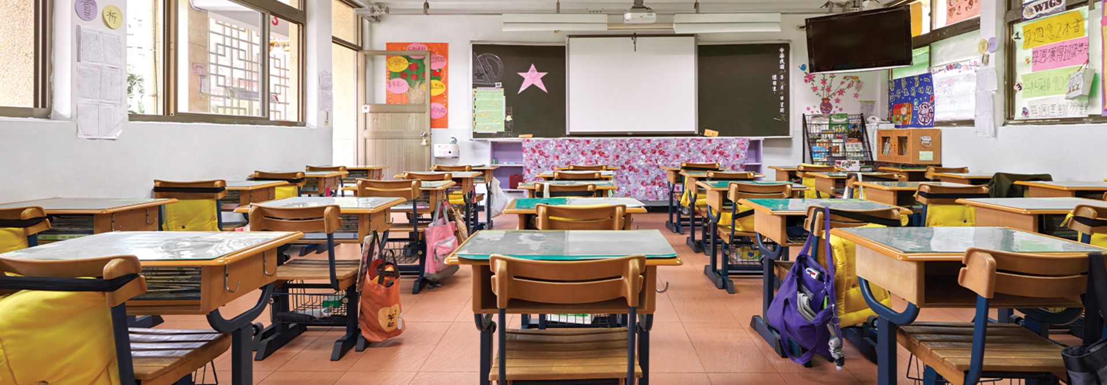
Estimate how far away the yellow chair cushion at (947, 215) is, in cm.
368.0
